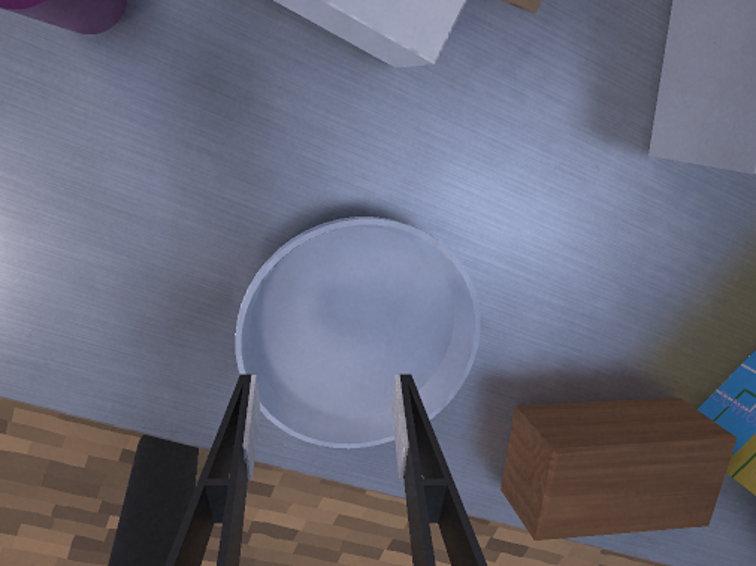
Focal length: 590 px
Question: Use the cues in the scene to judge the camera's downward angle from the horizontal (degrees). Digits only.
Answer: 67

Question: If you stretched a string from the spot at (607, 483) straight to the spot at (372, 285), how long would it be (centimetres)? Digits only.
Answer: 9.7

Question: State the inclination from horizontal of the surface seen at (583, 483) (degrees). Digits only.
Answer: 0

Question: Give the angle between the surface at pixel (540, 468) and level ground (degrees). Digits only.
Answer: 90

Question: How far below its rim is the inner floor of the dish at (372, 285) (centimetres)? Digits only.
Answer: 1.0

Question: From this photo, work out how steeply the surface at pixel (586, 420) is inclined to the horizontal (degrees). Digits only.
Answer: 90

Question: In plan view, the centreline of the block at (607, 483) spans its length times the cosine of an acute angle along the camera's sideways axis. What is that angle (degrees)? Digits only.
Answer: 4

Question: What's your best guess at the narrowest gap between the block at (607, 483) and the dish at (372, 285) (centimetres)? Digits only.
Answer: 2.9

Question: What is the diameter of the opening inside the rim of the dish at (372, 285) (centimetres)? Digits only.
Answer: 7.0

